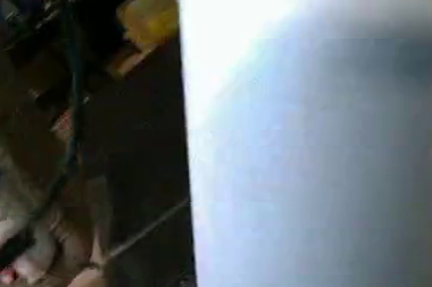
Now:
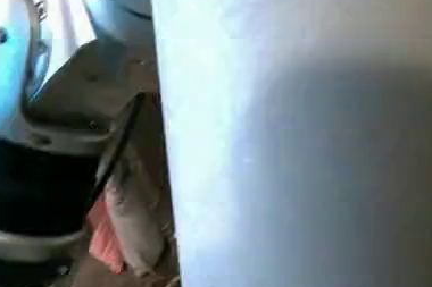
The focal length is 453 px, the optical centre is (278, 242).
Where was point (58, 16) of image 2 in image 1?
out of view
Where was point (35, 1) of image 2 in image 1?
out of view
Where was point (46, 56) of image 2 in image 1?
out of view
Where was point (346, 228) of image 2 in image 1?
out of view
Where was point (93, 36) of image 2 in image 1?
out of view
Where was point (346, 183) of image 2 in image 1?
out of view
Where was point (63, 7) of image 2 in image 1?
out of view
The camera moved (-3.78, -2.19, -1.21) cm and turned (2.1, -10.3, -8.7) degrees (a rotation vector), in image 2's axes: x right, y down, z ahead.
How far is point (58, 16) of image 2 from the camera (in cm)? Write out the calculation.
In image 1: out of view, so can't triangulate
Depth by eye ≈ 16.2 cm
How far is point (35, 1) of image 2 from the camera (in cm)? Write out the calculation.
In image 1: out of view, so can't triangulate
Depth by eye ≈ 16.7 cm
